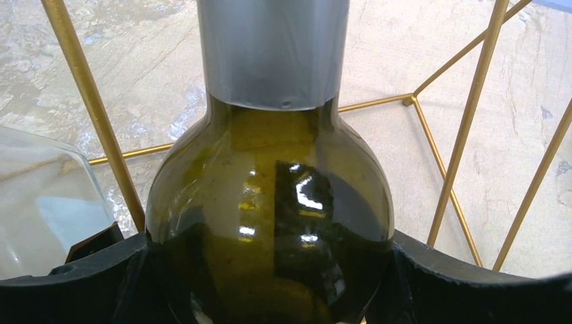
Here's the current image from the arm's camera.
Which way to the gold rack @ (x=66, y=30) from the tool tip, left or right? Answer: Looks like left.
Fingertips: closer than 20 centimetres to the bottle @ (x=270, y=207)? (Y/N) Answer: Y
